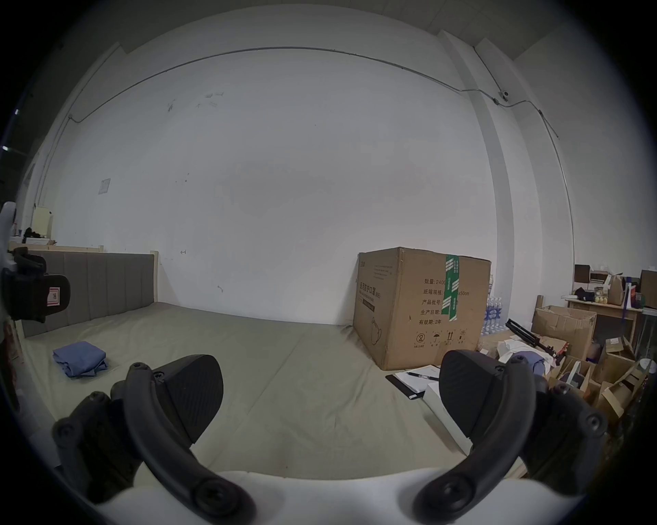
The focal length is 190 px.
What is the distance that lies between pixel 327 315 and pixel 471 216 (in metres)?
1.55

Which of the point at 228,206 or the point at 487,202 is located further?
the point at 487,202

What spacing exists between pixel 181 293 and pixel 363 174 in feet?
5.26

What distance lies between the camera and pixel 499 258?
148.1 centimetres

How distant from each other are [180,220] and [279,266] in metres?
0.85

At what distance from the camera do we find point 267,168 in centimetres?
123.3

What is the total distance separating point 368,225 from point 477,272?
0.78 m

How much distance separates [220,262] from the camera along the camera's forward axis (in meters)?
1.20

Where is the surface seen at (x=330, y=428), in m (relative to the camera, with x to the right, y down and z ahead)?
(0.005, 0.407, 0.364)

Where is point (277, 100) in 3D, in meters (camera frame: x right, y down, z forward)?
(-0.430, -1.365, 1.227)

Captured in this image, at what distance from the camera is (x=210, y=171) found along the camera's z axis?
118.4cm

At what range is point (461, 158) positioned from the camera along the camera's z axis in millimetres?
1442

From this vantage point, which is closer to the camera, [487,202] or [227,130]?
[227,130]

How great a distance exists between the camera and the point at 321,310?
1.28 meters

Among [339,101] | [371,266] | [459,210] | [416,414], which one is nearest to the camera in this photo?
[416,414]

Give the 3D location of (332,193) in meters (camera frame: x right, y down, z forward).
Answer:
(0.027, -0.475, 1.286)

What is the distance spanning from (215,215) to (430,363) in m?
1.54

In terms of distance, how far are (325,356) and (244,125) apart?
1.69 m

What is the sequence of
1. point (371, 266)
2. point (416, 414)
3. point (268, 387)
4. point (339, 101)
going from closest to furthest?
point (416, 414)
point (268, 387)
point (371, 266)
point (339, 101)

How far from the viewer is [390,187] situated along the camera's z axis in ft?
4.38

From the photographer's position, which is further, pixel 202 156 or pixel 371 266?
pixel 202 156

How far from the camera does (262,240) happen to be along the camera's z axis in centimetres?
123.7

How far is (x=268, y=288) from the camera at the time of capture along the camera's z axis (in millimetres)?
1242
